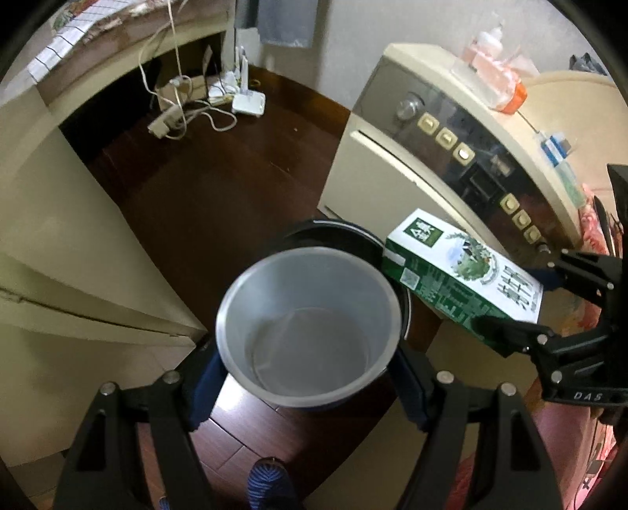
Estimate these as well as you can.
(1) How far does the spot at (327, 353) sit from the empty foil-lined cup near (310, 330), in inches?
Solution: about 0.7 inches
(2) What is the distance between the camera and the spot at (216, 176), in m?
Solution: about 0.623 metres
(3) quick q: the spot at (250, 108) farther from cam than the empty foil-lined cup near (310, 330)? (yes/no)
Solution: yes
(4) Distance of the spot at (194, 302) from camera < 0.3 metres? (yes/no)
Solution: no
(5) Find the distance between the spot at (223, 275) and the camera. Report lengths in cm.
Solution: about 54.3 centimetres
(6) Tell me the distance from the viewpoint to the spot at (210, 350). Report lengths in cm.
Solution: about 9.2 centimetres
